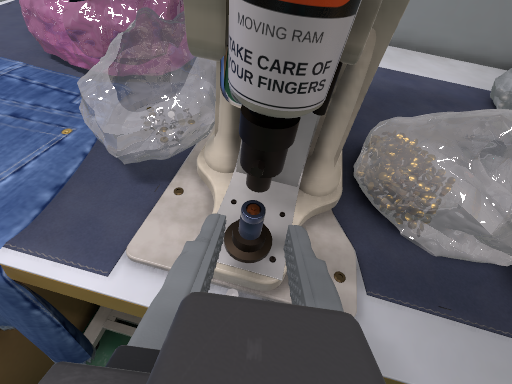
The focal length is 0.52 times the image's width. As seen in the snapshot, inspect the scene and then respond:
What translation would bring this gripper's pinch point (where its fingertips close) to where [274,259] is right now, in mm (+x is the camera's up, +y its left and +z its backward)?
(-27, -14, -40)

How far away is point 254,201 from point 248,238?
2.8 cm

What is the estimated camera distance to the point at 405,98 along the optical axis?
0.47 m

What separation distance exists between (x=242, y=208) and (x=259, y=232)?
0.03 metres

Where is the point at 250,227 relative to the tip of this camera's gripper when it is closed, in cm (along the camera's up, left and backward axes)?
(0.0, 0.4, -2.1)

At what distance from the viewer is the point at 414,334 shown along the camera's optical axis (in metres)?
0.21

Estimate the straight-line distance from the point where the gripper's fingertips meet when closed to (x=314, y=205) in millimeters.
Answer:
102

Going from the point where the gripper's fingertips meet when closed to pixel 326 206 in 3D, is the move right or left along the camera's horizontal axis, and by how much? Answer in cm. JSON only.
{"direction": "right", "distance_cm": 6.7}

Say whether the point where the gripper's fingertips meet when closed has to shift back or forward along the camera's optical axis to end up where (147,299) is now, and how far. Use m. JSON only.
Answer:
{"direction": "forward", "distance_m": 0.034}

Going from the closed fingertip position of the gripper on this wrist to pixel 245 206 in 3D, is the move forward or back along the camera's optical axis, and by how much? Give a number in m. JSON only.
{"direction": "forward", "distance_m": 0.020}

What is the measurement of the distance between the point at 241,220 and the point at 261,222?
14 millimetres

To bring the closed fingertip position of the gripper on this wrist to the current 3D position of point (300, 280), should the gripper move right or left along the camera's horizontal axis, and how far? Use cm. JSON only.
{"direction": "right", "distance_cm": 1.8}

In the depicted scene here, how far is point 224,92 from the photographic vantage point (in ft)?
0.52

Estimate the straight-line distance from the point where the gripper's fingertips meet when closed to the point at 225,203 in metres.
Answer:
0.08

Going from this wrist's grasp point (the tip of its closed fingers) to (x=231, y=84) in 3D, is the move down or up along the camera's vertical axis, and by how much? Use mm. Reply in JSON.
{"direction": "up", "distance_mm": 68}

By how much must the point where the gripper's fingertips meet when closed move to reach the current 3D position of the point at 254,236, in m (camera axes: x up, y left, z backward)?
(-0.008, 0.001, -0.030)

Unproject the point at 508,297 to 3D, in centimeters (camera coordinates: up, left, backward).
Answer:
(-9.1, -21.7, -23.6)

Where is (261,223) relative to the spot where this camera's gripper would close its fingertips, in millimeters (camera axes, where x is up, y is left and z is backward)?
(3, -4, -22)

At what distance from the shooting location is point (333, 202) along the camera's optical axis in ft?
0.86

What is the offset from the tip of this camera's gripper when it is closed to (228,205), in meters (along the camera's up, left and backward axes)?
(0.013, 0.024, -0.072)
